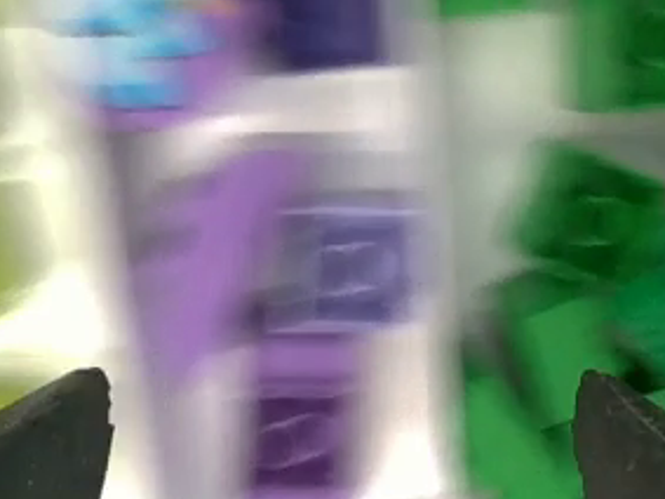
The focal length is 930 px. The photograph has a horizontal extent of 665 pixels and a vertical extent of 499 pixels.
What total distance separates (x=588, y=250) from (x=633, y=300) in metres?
0.018

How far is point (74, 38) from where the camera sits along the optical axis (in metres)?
0.214

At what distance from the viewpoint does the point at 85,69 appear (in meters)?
0.216

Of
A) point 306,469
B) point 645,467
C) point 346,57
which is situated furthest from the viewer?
point 306,469

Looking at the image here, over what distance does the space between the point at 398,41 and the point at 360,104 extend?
0.081 ft

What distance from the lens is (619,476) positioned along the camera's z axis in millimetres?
120

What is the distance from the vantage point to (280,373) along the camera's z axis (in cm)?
24.9

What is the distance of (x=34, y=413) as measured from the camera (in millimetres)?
123

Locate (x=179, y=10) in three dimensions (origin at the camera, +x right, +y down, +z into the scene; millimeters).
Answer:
(-35, -55, 215)

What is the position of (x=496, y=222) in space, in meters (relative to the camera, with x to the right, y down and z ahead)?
(0.047, -0.008, 0.265)

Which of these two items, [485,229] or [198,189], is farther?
[485,229]

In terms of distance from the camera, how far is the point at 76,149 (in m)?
0.249

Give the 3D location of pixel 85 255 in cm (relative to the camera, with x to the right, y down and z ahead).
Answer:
(-6.8, 0.2, 25.7)

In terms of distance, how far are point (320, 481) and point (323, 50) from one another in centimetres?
11.7

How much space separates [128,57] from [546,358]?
0.432 feet

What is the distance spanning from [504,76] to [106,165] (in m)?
0.110

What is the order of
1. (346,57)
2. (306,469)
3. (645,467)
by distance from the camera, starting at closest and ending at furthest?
1. (645,467)
2. (346,57)
3. (306,469)

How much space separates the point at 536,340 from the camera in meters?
0.247

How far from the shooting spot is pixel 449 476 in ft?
0.855

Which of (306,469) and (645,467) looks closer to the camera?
(645,467)

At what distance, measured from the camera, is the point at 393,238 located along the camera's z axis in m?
0.242

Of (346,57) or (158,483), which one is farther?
(158,483)

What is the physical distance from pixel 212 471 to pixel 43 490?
0.507 ft
